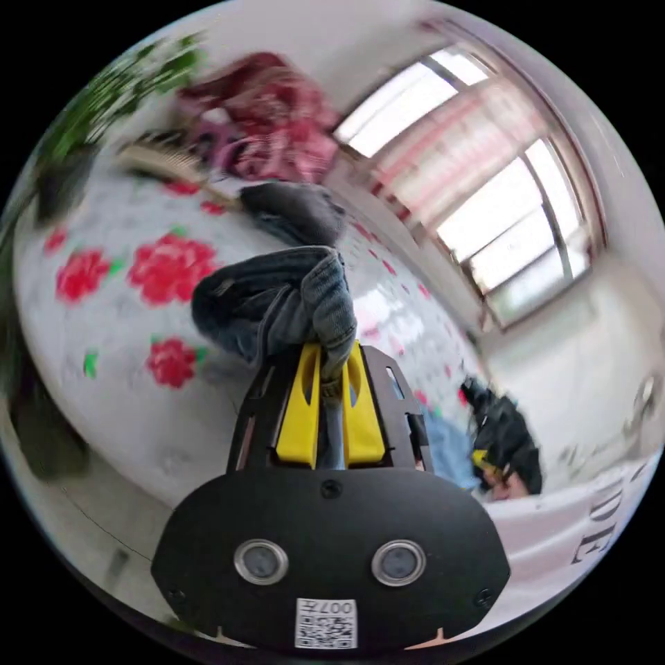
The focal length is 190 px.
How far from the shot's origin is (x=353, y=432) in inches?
2.69

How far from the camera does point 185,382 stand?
0.205m

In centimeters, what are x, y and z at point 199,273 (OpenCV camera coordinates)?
(-24.1, -11.4, 28.9)

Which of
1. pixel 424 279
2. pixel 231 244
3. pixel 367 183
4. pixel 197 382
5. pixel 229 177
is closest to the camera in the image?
pixel 197 382

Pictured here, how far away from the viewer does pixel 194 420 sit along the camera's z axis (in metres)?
0.189

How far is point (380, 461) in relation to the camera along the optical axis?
62 mm

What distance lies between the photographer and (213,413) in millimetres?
209

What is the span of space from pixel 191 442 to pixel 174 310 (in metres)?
0.190

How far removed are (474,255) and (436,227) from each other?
2.367 ft

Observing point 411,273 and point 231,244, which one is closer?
point 231,244

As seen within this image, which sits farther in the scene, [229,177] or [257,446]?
[229,177]

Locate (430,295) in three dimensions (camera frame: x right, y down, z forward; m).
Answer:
(0.831, -0.364, 1.537)

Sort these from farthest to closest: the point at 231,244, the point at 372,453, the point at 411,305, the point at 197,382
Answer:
the point at 411,305 → the point at 231,244 → the point at 197,382 → the point at 372,453

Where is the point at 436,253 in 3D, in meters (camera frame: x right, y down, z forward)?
(0.906, -0.749, 1.499)

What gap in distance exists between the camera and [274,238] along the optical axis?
0.497 metres

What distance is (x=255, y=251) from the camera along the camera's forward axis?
420mm

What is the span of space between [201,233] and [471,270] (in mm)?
2322

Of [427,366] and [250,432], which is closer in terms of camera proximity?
[250,432]

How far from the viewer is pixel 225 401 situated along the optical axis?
22.9cm

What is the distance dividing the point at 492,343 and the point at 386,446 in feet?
8.272

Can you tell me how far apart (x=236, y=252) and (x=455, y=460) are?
2.710ft

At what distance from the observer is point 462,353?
1.299 m

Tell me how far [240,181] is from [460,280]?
1.916m
